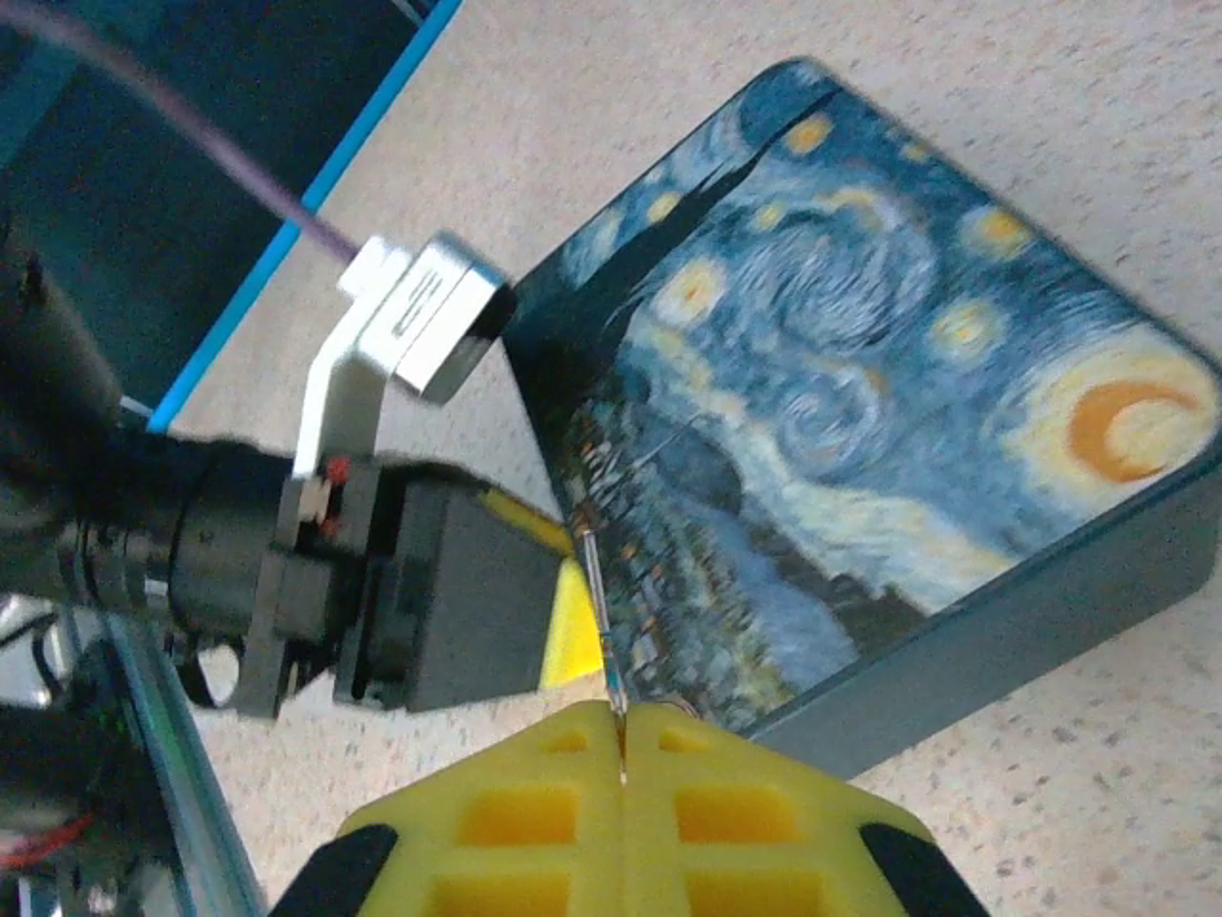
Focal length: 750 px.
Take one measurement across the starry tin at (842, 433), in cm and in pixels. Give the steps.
Physical span ≈ 18.3 cm
Edges: (630, 185), (1044, 671)
Apparent span = √((1044 - 630)² + (671 - 185)²) = 638 px
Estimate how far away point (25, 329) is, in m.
0.160
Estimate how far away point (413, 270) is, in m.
0.204
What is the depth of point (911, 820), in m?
0.064
